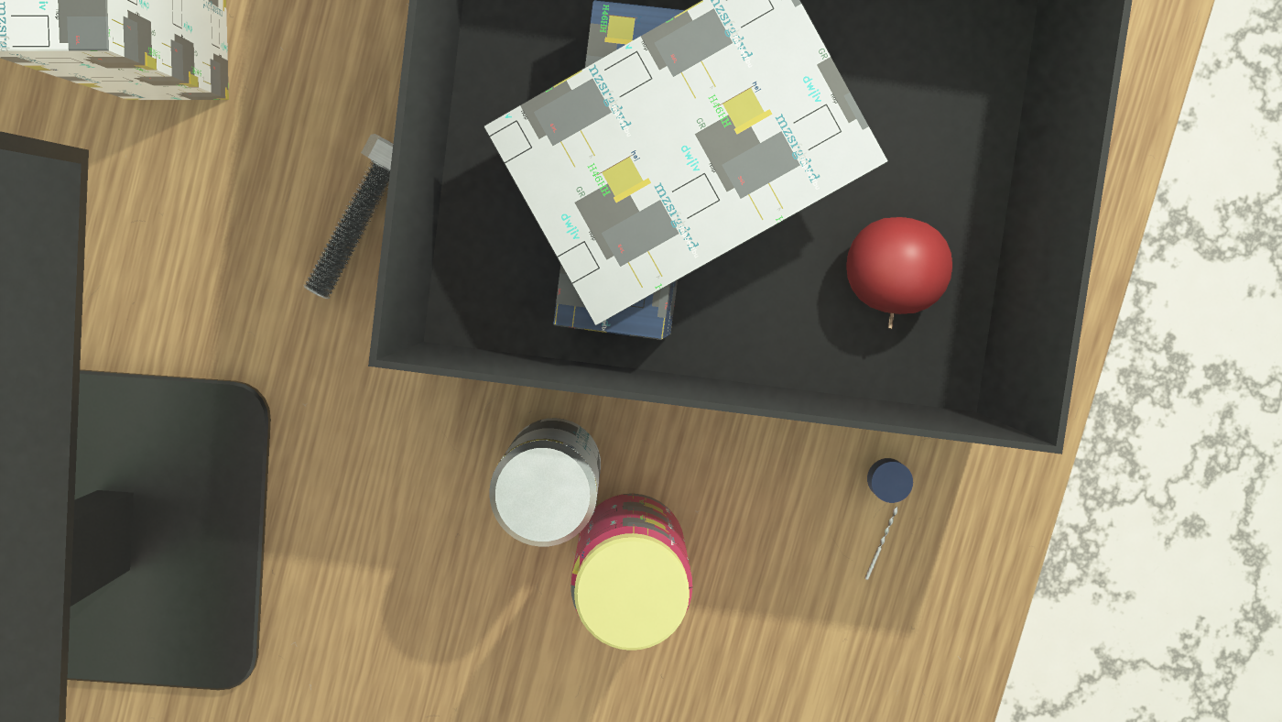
1. Give the depth of the can at 547,483 relative to the camera.
a) 170.6 centimeters
b) 374.4 centimeters
c) 77.7 centimeters
c
2. Camera distance of the jar at 631,573?
a) 44.9 centimeters
b) 76.5 centimeters
b
3. How far back from the lens is point 733,486?
a) 59.2 centimeters
b) 90.2 centimeters
b
4. Need the farther of the bolt at 353,219 and point 1097,390 from the camera.
a) point 1097,390
b) the bolt at 353,219
a
5. whether point 1042,249 is farther from the viewer than point 1148,276
a) No
b) Yes
a
6. What distance separates the cap at 890,480 from the camera?
a) 586.8 centimeters
b) 312.3 centimeters
c) 88.5 centimeters
d) 166.2 centimeters
c
7. Find the depth of point 440,363.
a) 75.1 centimeters
b) 41.0 centimeters
a
8. distance from camera to point 856,351?
a) 89.2 centimeters
b) 57.7 centimeters
a
